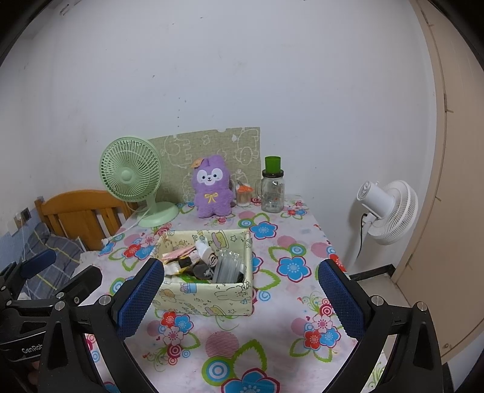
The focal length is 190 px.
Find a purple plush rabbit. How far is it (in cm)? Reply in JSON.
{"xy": [210, 187], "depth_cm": 61.9}
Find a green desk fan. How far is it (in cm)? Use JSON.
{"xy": [132, 178], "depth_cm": 48.1}
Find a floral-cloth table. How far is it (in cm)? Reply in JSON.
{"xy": [272, 326], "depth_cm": 28.0}
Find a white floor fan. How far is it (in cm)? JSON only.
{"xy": [384, 208], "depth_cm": 57.6}
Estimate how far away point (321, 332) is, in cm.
25.2
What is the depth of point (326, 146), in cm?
66.7
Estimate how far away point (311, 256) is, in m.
0.433
